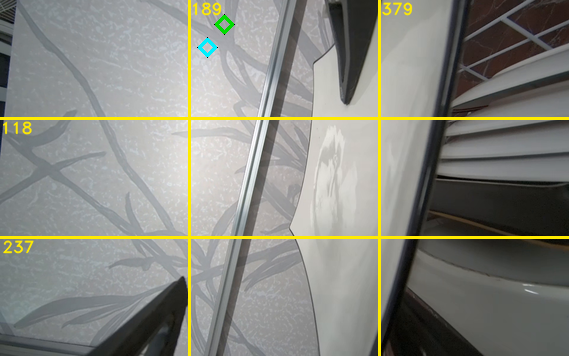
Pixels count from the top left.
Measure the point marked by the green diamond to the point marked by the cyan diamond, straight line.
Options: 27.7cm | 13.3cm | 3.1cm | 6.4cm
6.4cm
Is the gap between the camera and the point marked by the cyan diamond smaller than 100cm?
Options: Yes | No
Yes
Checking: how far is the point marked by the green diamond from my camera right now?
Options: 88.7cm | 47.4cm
47.4cm
